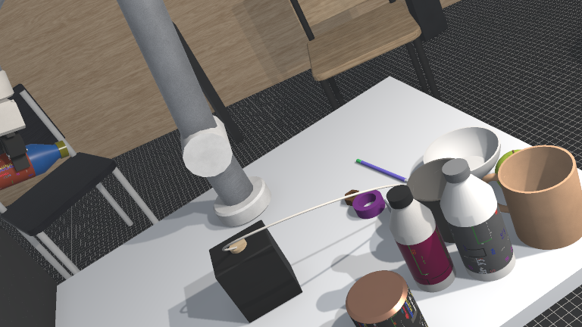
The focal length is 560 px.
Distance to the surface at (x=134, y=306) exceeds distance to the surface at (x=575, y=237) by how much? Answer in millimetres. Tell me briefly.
Around 314 millimetres, I think.
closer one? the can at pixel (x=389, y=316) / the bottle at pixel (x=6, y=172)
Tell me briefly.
The can, I think.
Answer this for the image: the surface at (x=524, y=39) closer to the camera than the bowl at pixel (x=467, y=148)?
nope
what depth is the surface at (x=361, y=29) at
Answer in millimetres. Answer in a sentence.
I'd estimate 2275 millimetres.
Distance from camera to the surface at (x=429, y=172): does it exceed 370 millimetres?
yep
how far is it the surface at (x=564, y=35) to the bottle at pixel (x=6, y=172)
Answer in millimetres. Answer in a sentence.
They're about 2337 millimetres apart.
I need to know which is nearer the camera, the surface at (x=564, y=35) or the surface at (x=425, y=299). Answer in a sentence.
The surface at (x=425, y=299) is closer to the camera.
